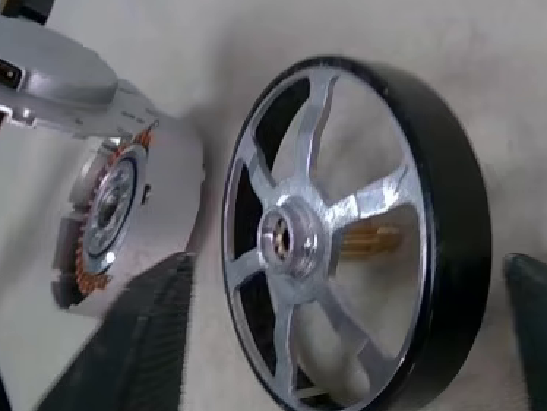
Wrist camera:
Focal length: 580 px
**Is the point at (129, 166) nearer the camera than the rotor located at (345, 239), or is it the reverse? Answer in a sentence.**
I'd say the rotor located at (345, 239).

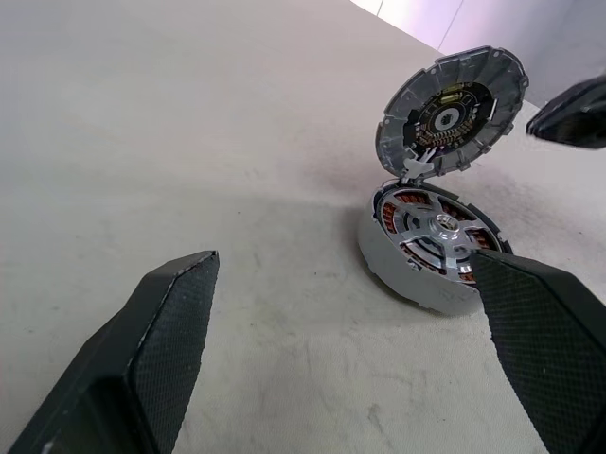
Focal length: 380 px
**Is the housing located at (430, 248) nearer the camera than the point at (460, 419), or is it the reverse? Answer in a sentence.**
I'd say the point at (460, 419).

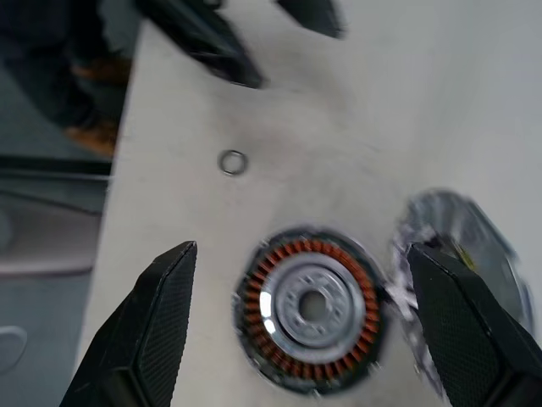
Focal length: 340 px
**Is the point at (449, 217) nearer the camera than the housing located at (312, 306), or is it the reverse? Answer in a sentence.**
I'd say the point at (449, 217).

